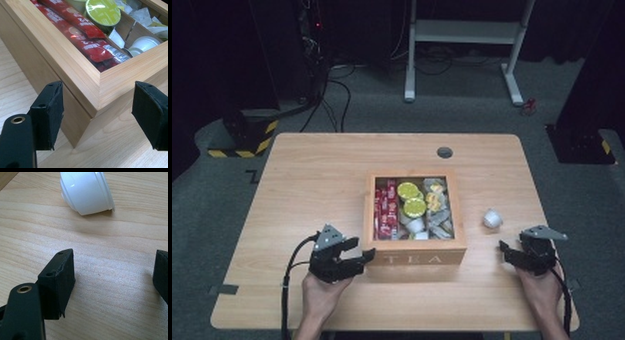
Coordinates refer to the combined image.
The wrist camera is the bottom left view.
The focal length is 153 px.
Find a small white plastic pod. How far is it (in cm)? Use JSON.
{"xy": [87, 191], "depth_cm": 11.6}
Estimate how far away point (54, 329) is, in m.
0.09
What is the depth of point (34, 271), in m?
0.11
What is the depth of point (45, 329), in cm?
9.3
